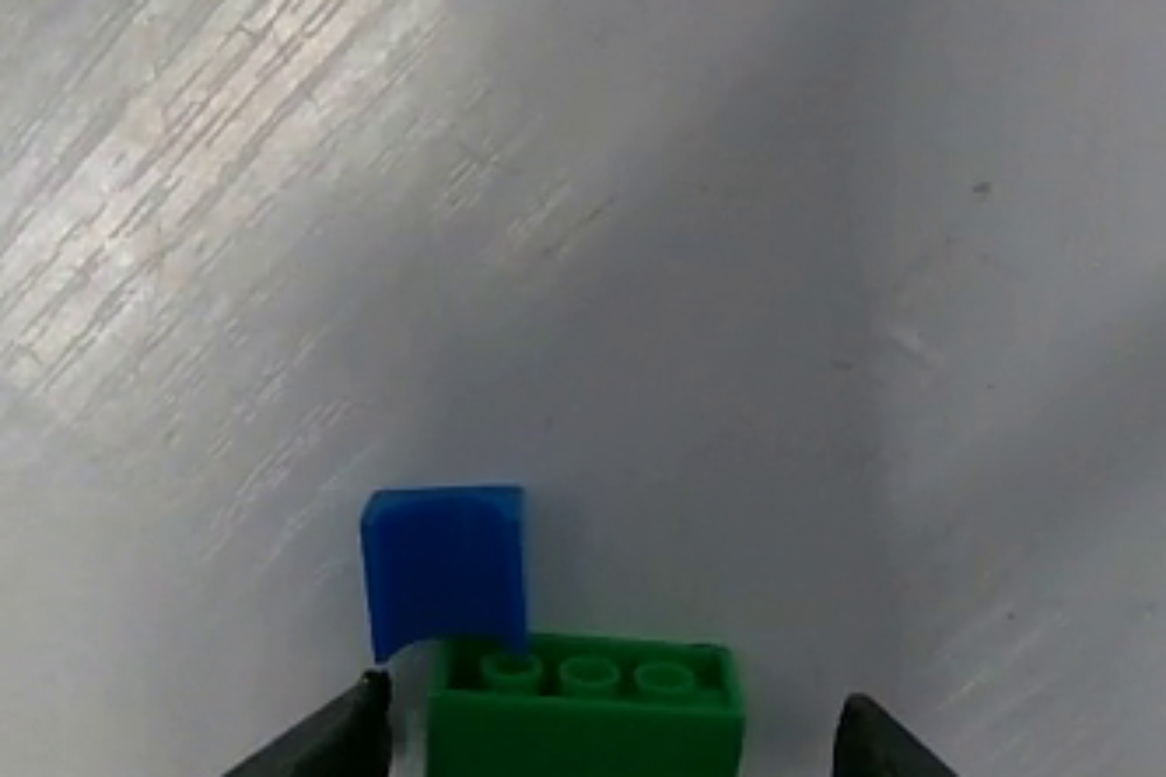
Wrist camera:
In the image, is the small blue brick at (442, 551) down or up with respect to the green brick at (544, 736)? up
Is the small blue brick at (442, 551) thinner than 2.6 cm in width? yes
